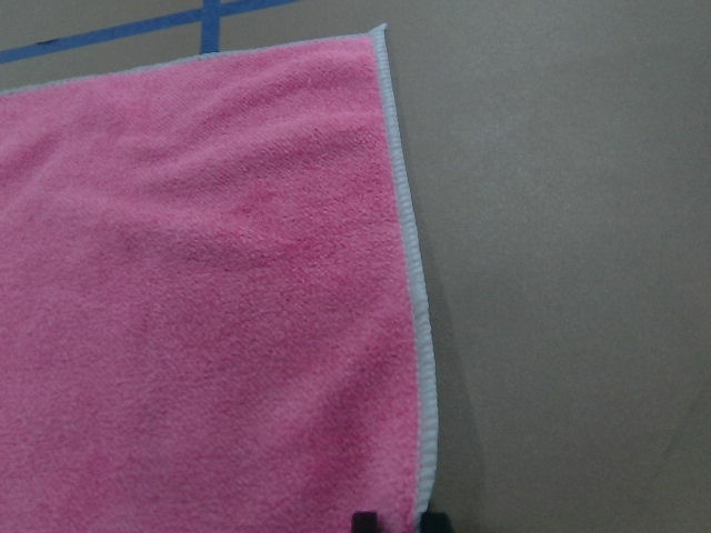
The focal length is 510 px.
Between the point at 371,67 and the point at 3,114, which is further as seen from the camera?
the point at 3,114

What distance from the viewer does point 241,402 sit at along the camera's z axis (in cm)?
18.1

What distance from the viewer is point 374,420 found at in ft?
0.570

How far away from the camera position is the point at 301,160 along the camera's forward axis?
0.220 metres

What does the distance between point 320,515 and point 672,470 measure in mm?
110

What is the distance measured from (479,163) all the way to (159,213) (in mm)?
135

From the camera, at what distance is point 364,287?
19.4cm

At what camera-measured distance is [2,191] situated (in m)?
0.237

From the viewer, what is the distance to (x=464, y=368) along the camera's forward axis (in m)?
0.178

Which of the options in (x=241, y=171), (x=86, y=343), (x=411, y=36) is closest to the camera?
(x=86, y=343)

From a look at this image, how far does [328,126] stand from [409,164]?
0.040 metres

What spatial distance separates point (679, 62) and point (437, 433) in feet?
0.604

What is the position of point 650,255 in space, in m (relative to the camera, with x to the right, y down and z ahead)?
(0.106, -0.003, 0.184)

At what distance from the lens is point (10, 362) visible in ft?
0.653

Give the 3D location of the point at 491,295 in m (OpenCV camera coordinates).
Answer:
(0.050, 0.011, 0.187)

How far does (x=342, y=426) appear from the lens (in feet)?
0.570

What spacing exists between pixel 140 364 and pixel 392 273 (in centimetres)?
10.0

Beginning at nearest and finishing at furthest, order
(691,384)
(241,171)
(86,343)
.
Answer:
(691,384) < (86,343) < (241,171)

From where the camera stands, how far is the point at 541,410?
169 millimetres

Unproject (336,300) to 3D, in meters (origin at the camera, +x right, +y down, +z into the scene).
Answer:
(-0.007, 0.013, 0.193)

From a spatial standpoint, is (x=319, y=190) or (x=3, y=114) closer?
(x=319, y=190)

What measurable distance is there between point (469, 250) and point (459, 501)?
8.8cm
